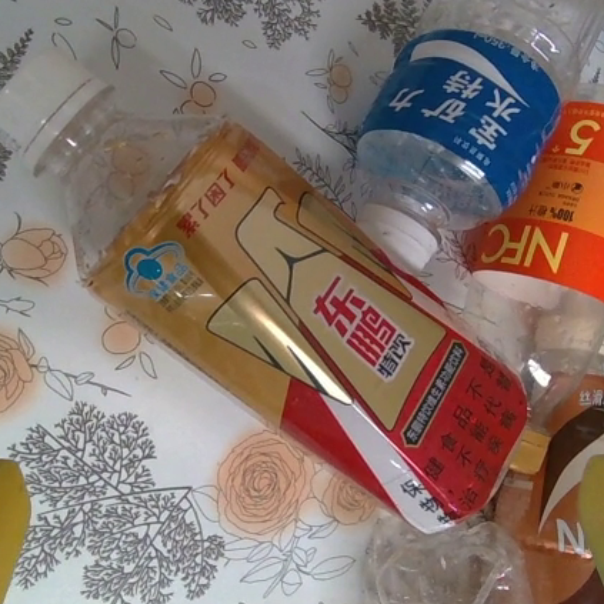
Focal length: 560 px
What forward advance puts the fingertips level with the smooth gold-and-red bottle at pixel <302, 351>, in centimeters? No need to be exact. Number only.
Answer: 6
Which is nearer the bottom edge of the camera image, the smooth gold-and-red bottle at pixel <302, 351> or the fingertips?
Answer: The fingertips.
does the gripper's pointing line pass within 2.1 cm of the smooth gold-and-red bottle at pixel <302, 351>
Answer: Yes.
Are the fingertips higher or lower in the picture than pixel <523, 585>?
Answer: Higher.
